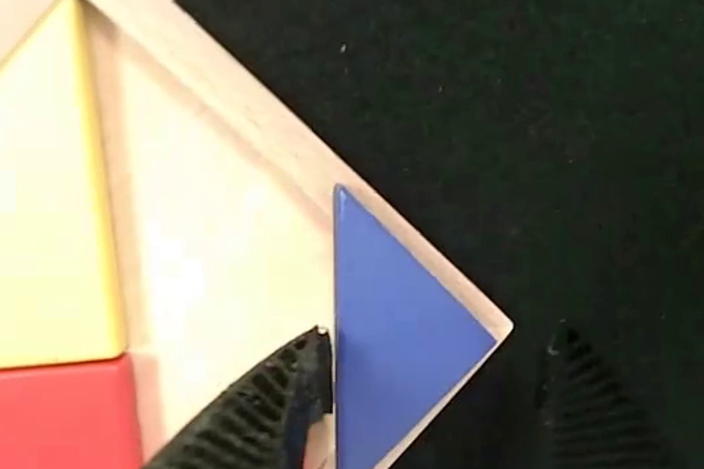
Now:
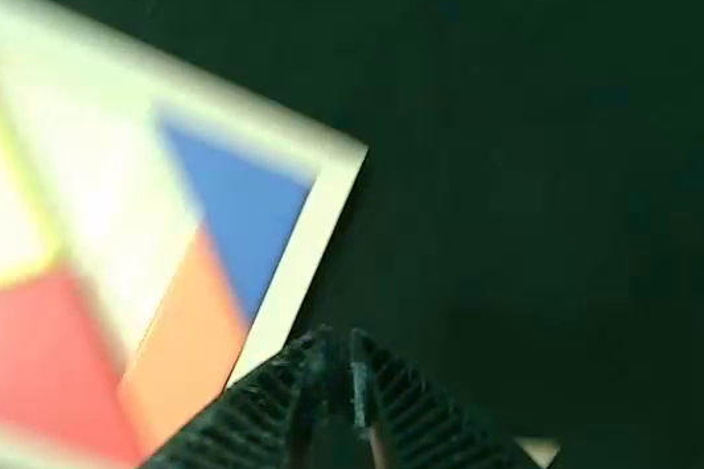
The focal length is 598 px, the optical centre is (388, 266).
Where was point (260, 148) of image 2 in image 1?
[422, 257]
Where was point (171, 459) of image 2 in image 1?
on the gripper
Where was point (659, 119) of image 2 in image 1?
out of view
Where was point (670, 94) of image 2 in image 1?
out of view
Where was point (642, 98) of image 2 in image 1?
out of view
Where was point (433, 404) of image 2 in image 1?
on the gripper
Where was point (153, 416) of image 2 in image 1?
out of view
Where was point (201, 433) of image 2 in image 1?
on the gripper
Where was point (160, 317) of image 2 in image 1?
hidden
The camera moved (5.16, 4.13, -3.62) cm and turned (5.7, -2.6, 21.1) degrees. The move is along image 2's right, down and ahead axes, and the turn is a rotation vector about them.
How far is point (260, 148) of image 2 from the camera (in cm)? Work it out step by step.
In image 1: (422, 257)
Lens distortion: small
Without the rotation = (422, 257) rotated by (-5.7, 2.6, -21.1) degrees = (454, 299)
Disparity in x = 454 − 260 = 194 px
Pixels from centre = 454 − 388 = 66 px
Depth = (focal length × move right − pixels from centre × move ahead) ÷ disparity = (598 × 5.16 − 66 × (-3.62)) ÷ 194 = (3085.68 − (-238.92)) ÷ 194 = 3324.6 ÷ 194 = 17.1 cm
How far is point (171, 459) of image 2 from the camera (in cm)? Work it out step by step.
In image 1: it moves with the camera, so can't triangulate
Depth ≈ 9.1 cm
